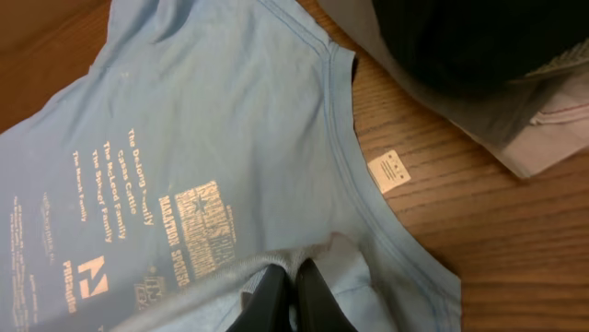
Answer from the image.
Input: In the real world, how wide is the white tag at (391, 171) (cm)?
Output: 2.3
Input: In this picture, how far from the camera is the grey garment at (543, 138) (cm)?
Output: 16.7
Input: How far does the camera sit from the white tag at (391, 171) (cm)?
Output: 22.4
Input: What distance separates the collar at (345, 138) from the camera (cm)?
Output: 23.9
